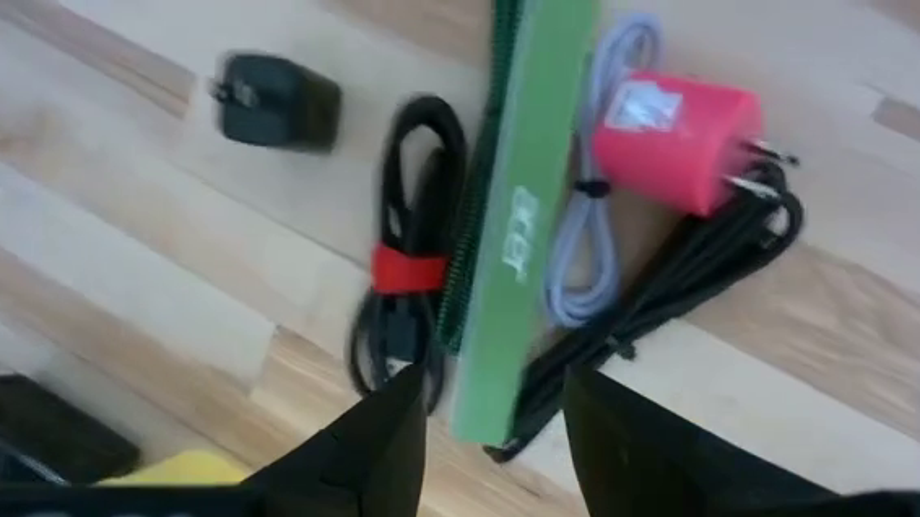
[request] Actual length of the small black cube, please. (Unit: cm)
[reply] 5.0
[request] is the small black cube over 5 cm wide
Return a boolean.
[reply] false
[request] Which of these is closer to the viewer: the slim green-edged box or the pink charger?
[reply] slim green-edged box
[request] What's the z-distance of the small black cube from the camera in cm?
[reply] 18.8
